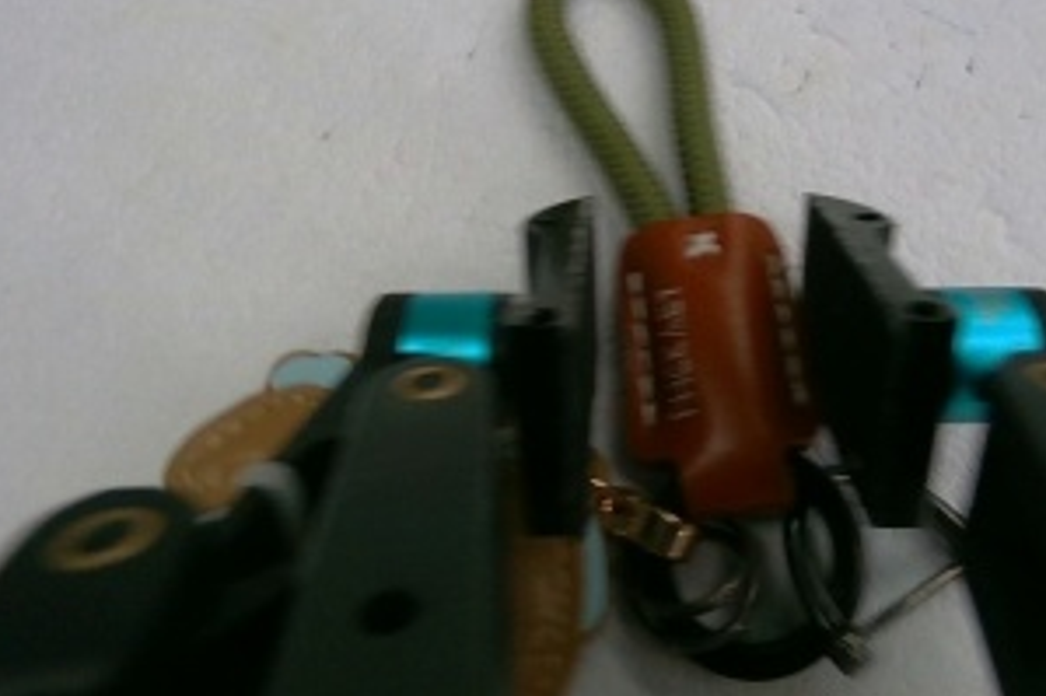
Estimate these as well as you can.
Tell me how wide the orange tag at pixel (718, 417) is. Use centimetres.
2.2 centimeters.
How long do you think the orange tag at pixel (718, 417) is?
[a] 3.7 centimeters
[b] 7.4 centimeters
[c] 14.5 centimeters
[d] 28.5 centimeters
a
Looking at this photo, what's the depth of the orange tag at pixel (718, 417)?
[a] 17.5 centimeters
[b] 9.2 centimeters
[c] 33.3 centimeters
b
